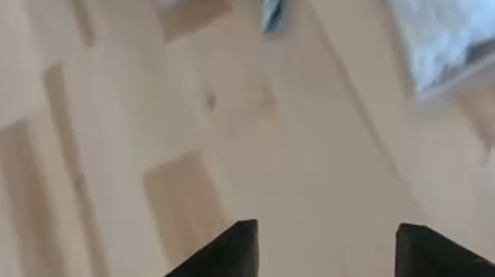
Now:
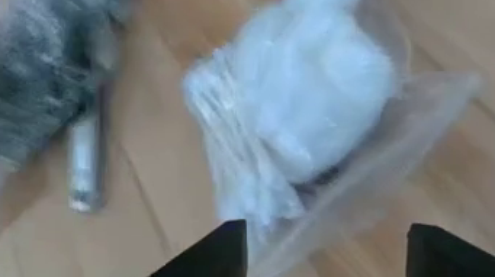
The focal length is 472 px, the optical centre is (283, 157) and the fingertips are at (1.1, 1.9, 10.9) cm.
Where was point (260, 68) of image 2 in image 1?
out of view
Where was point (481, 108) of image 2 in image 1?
out of view
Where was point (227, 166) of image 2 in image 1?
[418, 27]
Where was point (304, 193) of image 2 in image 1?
[473, 54]
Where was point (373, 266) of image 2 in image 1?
out of view
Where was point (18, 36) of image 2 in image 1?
out of view
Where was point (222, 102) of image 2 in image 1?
out of view
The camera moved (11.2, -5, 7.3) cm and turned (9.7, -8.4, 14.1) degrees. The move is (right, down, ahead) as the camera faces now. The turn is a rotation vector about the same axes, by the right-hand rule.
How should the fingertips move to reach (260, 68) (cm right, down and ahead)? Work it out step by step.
Match in image 1: out of view, so can't triangulate
Estimated depth ≈ 16.4 cm
Right of the camera = (x - centre x) × depth / focal length = (260 - 283) × 16.4 / 472 = -0.8 cm
Down from the camera = (y - centre y) × depth / focal length = (68 - 157) × 16.4 / 472 = -3.1 cm
Offset = (right, down, depth) - fingertips = (-0.8, -3.1, 16.4) - (1.1, 1.9, 10.9) = (-1.9, -5.0, 5.5) cm
Is that point where the fingertips would close? no
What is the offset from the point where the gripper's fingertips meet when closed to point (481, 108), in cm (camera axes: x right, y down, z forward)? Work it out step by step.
Match in image 1: out of view, so can't triangulate
Estimated depth ≈ 15.4 cm
Right of the camera = (x - centre x) × depth / focal length = (481 - 283) × 15.4 / 472 = 6.5 cm
Down from the camera = (y - centre y) × depth / focal length = (108 - 157) × 15.4 / 472 = -1.6 cm
Offset = (right, down, depth) - fingertips = (6.5, -1.6, 15.4) - (1.1, 1.9, 10.9) = (5.4, -3.5, 4.5) cm
Is that point where the fingertips would close? no
